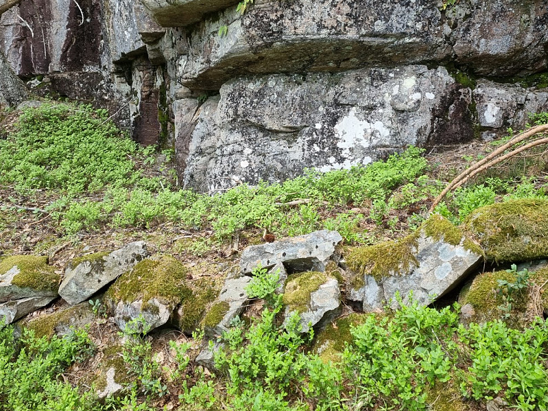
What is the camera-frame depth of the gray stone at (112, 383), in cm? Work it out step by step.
Edges: (106, 371), (117, 395)
True size across the line of sight: about 21.1 cm
Size in pixels = sqrt((117 - 106)^2 + (395 - 371)^2) = 26 px
Focal length: about 400 px
Distance = focal length * true size / size in pixels = 400 * 21.1 / 26 = 324.6 cm
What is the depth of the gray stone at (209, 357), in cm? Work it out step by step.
Edges: (218, 343), (209, 370)
True size across the line of sight: about 22.6 cm
Size in pixels = sqrt((218 - 209)^2 + (370 - 343)^2) = 28 px
Distance = focal length * true size / size in pixels = 400 * 22.6 / 28 = 322.9 cm
